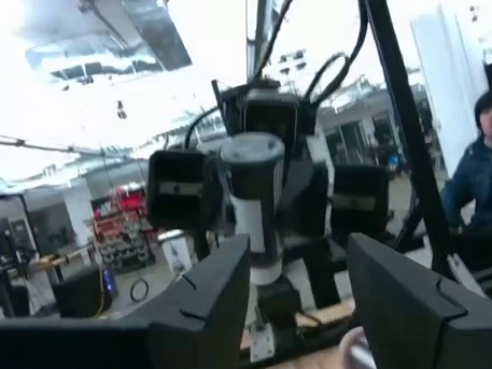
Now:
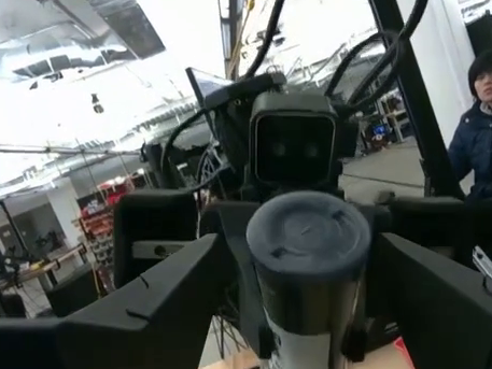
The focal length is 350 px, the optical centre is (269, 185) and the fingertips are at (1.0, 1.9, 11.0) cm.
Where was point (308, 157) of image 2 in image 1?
[280, 132]
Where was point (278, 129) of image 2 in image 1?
[261, 114]
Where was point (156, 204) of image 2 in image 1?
[178, 157]
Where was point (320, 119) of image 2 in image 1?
[288, 107]
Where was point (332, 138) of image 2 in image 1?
[295, 119]
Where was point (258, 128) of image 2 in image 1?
[247, 111]
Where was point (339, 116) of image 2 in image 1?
[300, 106]
